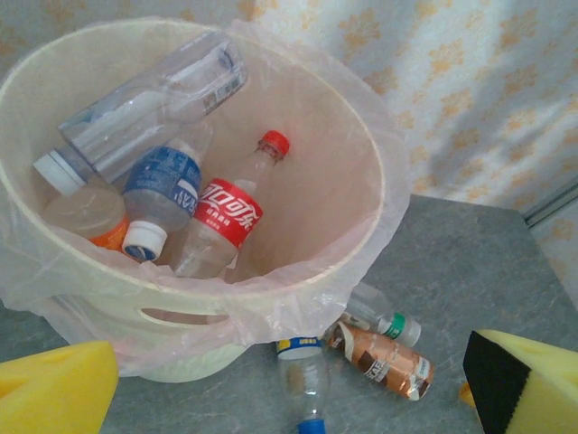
distance, fingertips to the bin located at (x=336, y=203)	25.0 cm
